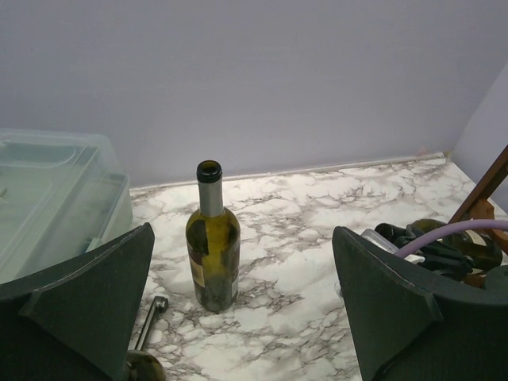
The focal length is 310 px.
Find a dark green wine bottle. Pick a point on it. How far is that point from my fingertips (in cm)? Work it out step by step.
Where the fingertips would meet: at (242, 234), depth ~ 14.9 cm
Dark green wine bottle: at (212, 230), depth ~ 39.5 cm
Ahead = object depth - fingertip depth = 39.5 - 14.9 = 24.6 cm
Right of the fingertips ~ -4.9 cm
Down from the fingertips ~ 2.7 cm
Distance = sqrt(ahead**2 + right**2 + down**2) = sqrt(24.6**2 + (-4.9)**2 + 2.7**2) = 25.2 cm
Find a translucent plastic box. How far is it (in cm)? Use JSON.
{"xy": [66, 205], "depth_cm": 41.7}
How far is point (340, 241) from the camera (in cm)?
13.8
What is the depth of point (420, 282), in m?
0.081
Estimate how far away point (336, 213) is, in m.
0.706
